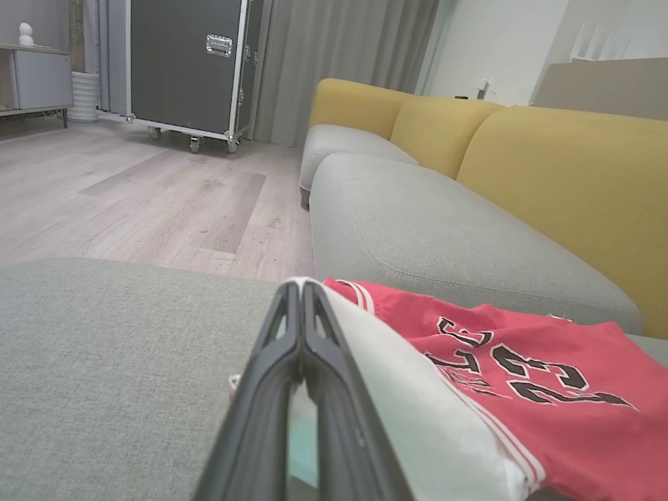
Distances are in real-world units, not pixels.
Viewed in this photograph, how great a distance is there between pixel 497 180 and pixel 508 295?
2.759 feet

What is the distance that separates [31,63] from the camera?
181.6 cm

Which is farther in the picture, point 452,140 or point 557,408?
point 452,140

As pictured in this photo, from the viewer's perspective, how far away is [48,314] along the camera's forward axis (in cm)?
25.3

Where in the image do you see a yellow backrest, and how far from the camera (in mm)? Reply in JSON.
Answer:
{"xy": [594, 192], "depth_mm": 907}

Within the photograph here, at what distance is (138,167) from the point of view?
1.842 metres

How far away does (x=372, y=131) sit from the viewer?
105.37 inches

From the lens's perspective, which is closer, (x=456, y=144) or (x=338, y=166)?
(x=338, y=166)

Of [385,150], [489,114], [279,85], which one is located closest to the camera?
[489,114]

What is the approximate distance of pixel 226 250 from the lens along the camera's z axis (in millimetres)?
1212

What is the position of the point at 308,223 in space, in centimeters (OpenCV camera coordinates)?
(-12.4, -12.8, 164.8)

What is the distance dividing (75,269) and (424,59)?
365.6 cm

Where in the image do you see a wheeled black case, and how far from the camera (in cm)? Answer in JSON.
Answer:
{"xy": [190, 59], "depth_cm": 214.7}

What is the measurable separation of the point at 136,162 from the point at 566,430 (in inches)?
86.74

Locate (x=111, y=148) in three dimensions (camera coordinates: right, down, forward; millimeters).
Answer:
(-1385, -641, 2065)

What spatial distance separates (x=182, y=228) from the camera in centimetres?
128.0

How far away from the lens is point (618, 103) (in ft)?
4.148

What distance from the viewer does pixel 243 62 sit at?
7.583ft

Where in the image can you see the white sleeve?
[414, 416]

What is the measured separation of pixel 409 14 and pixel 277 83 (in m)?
1.292
